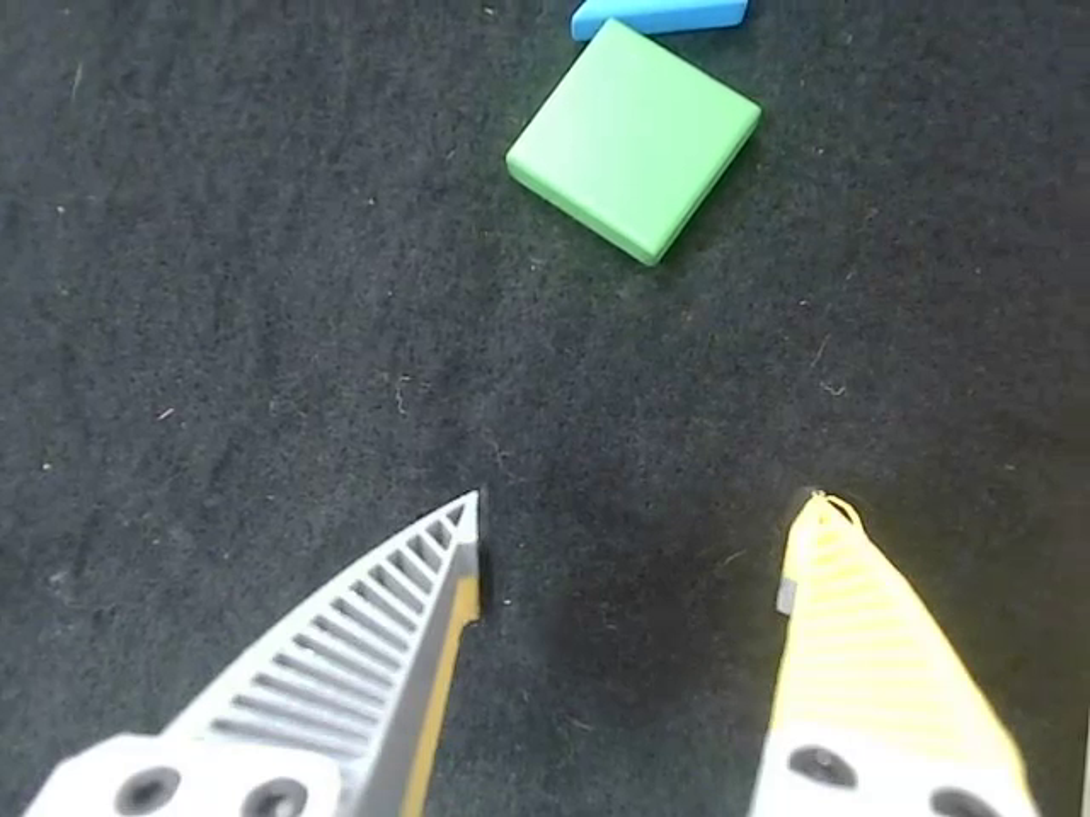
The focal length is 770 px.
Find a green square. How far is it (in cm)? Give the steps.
Position in the image: (637, 131)
Endpoints: (575, 218), (686, 63)
Span in pixels = sqrt((686 - 575)^2 + (218 - 63)^2) = 191 px
True span: about 3.6 cm
Distance from the camera = focal length * true span / span in pixels = 770 * 3.6 / 191 = 14.5 cm
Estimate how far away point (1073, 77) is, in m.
0.148
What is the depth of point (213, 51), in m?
0.171
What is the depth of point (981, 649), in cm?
13.5
